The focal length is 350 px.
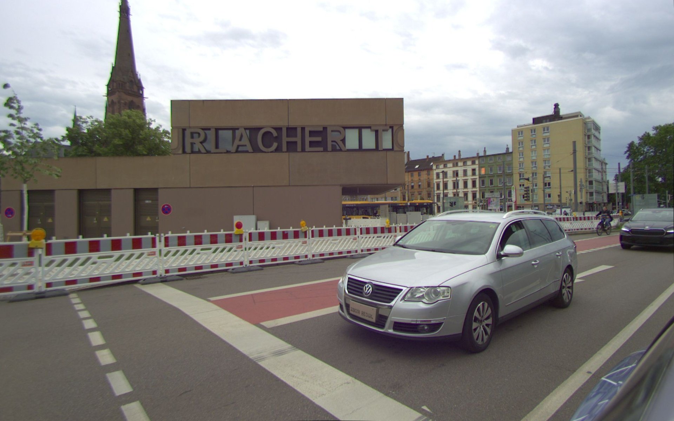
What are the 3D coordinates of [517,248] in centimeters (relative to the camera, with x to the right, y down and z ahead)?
(262, 58, 494)

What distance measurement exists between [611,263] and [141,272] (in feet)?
40.4

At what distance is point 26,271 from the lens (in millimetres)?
9415

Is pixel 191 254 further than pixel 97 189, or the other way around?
pixel 97 189

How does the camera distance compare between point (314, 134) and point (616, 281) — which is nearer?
point (616, 281)

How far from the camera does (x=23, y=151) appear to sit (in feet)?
39.1

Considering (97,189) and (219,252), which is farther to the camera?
(97,189)

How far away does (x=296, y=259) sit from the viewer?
34.7 ft

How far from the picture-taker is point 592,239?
17700mm

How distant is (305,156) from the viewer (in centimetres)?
1916

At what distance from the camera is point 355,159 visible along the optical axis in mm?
19206

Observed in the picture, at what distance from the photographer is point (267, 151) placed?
19147mm

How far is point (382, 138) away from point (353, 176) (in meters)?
2.66

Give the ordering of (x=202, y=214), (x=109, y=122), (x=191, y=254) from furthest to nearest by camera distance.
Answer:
(x=109, y=122) > (x=202, y=214) > (x=191, y=254)

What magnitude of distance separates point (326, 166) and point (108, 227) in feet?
40.7

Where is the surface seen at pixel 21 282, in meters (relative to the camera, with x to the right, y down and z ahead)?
(-7.03, 1.65, 7.87)

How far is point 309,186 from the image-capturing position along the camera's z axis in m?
19.2

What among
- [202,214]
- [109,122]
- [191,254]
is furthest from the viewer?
[109,122]

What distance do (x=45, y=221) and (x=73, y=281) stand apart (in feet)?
52.5

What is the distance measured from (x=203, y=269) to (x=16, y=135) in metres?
8.85

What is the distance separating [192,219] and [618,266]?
1804cm

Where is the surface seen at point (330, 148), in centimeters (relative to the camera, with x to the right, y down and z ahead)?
(-8, -307, 1921)

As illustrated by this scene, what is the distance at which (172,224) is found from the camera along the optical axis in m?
18.9
